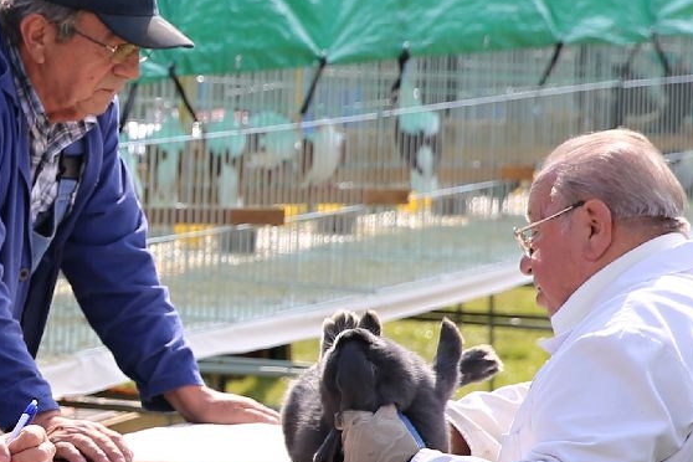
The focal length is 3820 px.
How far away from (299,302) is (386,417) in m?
7.37

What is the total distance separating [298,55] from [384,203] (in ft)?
3.79

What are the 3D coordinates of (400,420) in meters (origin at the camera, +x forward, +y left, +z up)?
(6.71, -0.09, -0.33)

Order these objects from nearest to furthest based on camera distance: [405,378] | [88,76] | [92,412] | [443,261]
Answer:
1. [405,378]
2. [88,76]
3. [92,412]
4. [443,261]

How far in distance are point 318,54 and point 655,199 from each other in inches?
279

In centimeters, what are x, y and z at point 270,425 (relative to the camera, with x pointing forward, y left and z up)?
(847, 17, -43)

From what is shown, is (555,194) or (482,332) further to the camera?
(482,332)

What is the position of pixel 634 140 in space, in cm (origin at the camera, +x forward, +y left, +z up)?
(685, -51, 16)

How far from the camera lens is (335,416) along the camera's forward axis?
674 centimetres

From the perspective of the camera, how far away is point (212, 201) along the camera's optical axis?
499 inches

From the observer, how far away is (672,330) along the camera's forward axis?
6350mm

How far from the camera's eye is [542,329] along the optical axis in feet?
65.5

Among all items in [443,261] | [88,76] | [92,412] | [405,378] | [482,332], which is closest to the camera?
[405,378]

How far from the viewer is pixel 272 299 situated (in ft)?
45.1

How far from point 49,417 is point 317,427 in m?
0.85

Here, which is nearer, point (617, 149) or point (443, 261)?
point (617, 149)

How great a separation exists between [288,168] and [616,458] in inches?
291

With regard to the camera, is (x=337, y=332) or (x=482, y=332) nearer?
(x=337, y=332)

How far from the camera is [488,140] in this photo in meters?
16.0

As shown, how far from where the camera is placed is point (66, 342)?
11775 millimetres

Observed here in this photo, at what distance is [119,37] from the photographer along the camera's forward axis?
7.79m

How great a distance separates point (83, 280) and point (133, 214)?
193 millimetres

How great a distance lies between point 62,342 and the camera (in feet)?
38.6
